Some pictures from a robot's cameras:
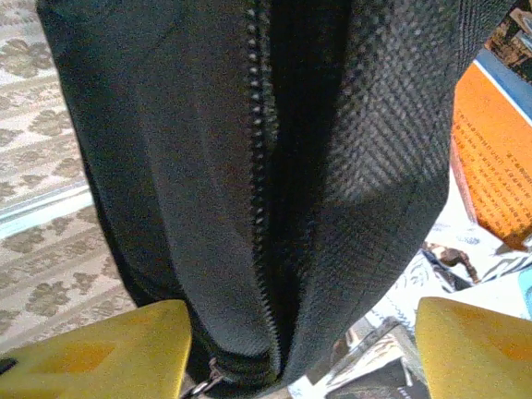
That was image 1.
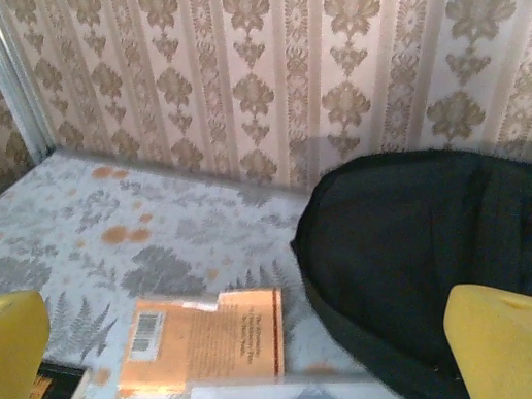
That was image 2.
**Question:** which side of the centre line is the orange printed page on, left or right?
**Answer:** Left.

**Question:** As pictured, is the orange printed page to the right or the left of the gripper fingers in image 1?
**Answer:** Right.

